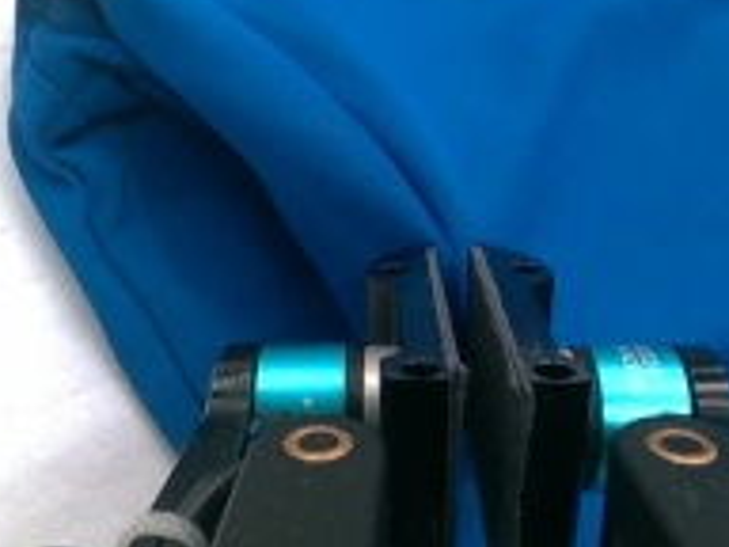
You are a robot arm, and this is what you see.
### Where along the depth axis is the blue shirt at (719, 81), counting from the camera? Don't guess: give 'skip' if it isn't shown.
I'd say 16.6 cm.

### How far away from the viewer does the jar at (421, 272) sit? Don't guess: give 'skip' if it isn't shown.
skip

